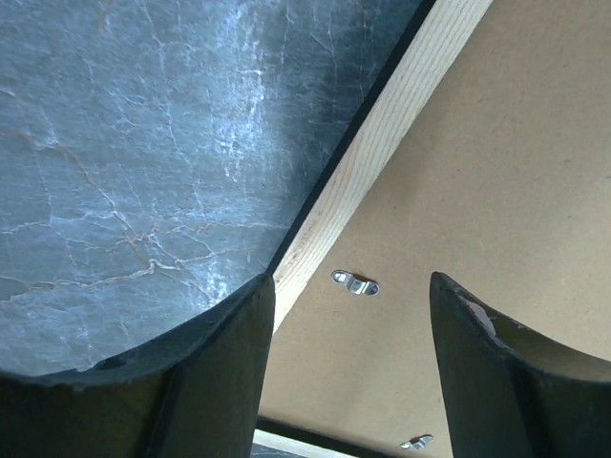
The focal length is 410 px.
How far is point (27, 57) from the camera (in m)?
0.14
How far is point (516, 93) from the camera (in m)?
0.16
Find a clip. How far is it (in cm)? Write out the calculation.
Position in the image: (355, 283)
Opposite edges: (331, 276), (377, 291)
Size in pixels = sqrt((377 - 331)^2 + (291 - 276)^2) = 48 px
Physical size: about 2.4 cm
Depth = focal length * physical size / size in pixels = 410 * 2.4 / 48 = 20.5 cm
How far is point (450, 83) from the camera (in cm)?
15.3
